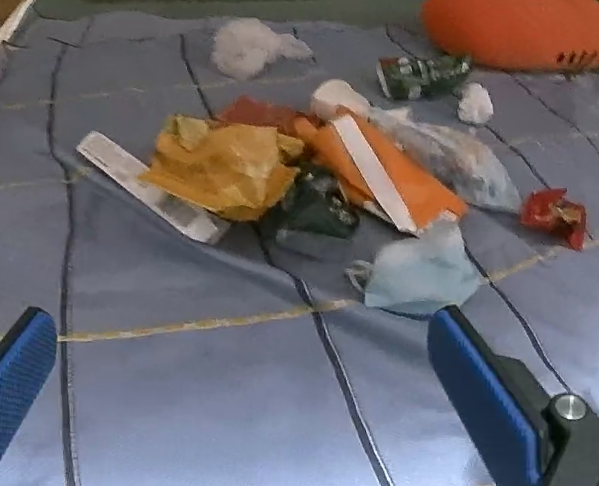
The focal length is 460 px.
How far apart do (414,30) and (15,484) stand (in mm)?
771

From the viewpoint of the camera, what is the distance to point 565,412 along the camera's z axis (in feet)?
0.234

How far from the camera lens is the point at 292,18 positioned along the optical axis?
646 millimetres

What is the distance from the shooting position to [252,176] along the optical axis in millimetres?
295

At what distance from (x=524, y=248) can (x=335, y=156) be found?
7.41 inches

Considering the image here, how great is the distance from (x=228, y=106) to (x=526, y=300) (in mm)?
316

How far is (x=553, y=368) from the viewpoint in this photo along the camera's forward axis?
29.4cm

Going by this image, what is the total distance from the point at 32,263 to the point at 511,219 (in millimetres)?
403

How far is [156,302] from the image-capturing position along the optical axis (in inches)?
11.23

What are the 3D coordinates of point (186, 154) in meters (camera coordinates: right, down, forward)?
(-0.077, -0.060, 0.301)

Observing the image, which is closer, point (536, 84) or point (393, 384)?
point (393, 384)

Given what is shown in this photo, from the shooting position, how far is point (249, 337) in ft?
0.923

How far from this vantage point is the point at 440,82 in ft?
1.685

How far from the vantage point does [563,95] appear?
608mm

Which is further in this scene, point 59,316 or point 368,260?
point 368,260

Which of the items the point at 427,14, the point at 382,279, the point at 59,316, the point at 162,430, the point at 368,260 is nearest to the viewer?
the point at 162,430

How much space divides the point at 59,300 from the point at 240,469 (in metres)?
0.157

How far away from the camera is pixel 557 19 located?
0.587 m

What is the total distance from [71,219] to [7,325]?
102 mm

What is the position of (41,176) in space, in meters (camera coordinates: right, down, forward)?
(-0.216, -0.052, 0.338)

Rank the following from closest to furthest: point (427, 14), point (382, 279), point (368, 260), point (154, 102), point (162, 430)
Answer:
point (162, 430) < point (382, 279) < point (368, 260) < point (154, 102) < point (427, 14)

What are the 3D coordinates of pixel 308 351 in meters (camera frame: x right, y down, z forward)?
(0.007, 0.068, 0.282)
